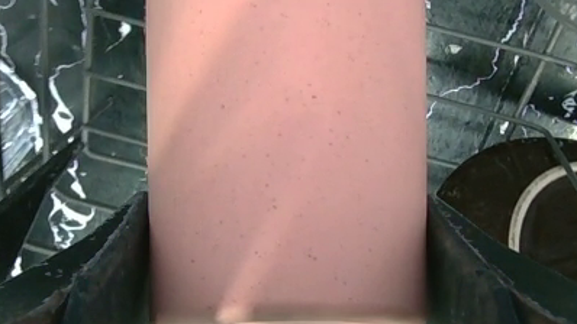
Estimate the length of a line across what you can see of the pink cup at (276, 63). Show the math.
Physical span ≈ 6.2 cm
Edges: (148, 64), (424, 62)
Span in pixels = √((424 - 148)² + (64 - 62)²) = 276 px
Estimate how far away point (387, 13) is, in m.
0.122
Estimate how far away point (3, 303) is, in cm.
7.8
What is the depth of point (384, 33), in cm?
12.0
